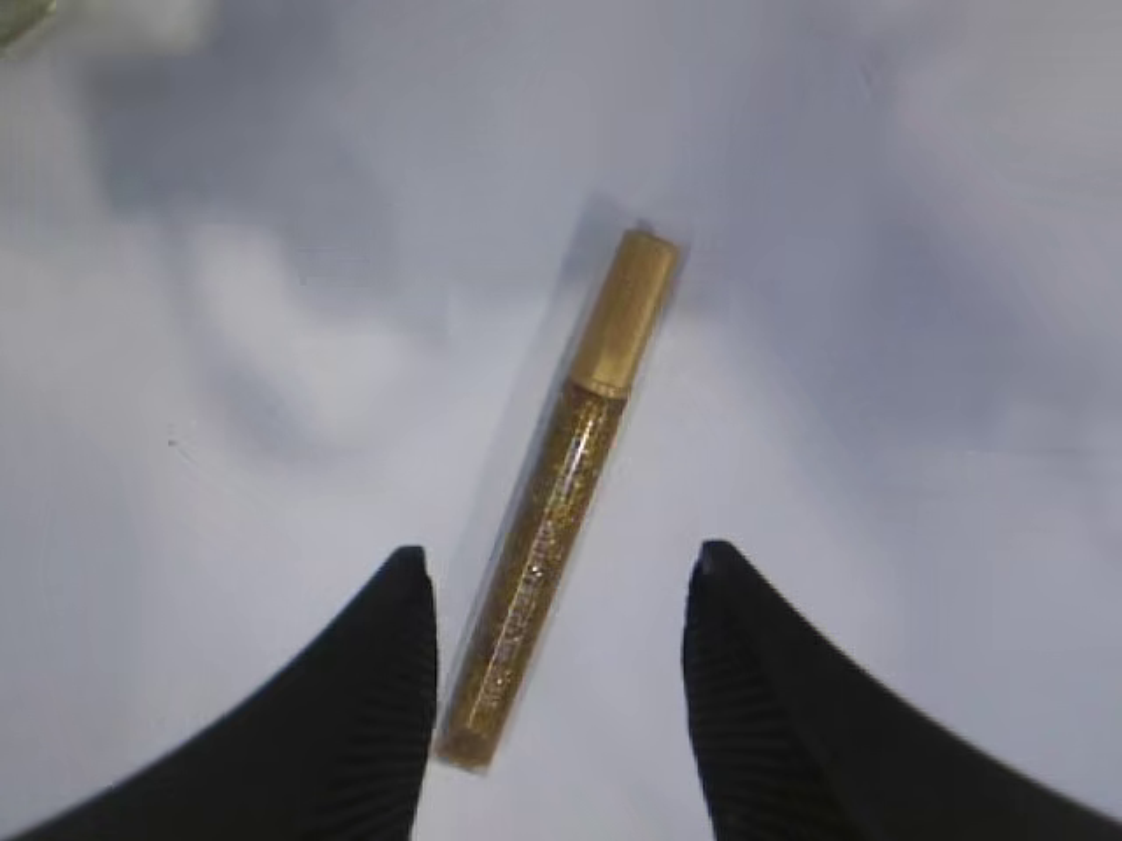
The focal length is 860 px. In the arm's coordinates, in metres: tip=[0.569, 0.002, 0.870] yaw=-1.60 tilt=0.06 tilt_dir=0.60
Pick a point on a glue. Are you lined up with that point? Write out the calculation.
Glue: pixel (558, 500)
Where the gripper would land: (560, 404)
Gap right in the picture ~ 0.000 m
Gap up in the picture ~ -0.020 m
Picture right, in the arm's axes = (cos(yaw), sin(yaw)) = (cos(-1.60), sin(-1.60)) = (-0.029, -1.000)
Picture up, in the arm's axes = (-sin(yaw), cos(yaw)) = (1.000, -0.029)
Move = gap right * picture right + gap up * picture up = 0.000 * (-0.029, -1.000) + (-0.020) * (1.000, -0.029) = (-0.020, 0.001) m
Goal = tip + move = (0.569, 0.002) + (-0.020, 0.001) = (0.549, 0.003) m
Distance to move = sqrt((-0.020)**2 + 0.001**2) = 0.02002 m
Lined up (within 0.02 m)? 0.02002 >= 0.02, so no
